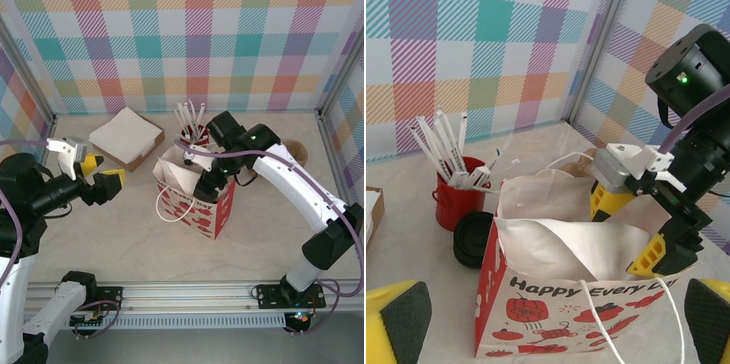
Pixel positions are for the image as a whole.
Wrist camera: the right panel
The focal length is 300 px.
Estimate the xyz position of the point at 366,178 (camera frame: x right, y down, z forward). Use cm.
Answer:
(-37.3, -0.7, 61.6)

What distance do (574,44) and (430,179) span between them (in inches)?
22.35

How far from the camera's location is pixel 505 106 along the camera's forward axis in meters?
0.850

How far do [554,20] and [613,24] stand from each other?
22.1cm

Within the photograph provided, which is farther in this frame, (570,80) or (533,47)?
(570,80)

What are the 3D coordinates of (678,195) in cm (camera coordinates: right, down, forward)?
(12.1, 1.2, 27.2)

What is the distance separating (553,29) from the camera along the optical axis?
30.99 inches

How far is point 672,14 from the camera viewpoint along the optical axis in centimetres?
76.8

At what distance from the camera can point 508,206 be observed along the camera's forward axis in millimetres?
347

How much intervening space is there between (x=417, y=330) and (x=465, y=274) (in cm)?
46.2

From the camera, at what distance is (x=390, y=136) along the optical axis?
2.204ft

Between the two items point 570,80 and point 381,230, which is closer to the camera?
point 381,230

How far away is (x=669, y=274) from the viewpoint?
0.289 meters

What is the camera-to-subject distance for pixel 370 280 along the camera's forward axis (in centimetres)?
46.9

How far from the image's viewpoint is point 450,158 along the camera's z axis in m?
0.535

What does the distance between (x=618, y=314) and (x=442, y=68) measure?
59.3cm

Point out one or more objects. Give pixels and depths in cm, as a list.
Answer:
- bag (559, 315): 33.5 cm

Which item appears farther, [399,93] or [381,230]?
[399,93]
